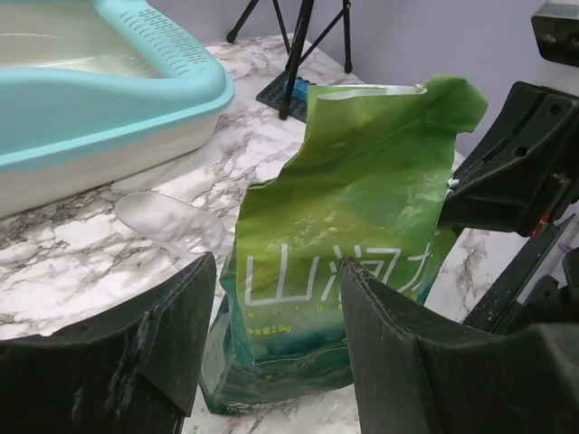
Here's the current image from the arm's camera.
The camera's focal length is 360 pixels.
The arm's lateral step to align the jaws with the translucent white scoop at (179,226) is 133 mm to the left.
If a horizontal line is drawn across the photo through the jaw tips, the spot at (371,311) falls below it.
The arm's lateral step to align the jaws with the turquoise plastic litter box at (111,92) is 180 mm to the left.
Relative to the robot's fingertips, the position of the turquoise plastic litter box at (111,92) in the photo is higher.
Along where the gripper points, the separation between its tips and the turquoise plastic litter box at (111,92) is 254 mm.
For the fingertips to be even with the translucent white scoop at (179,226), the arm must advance 196 mm.
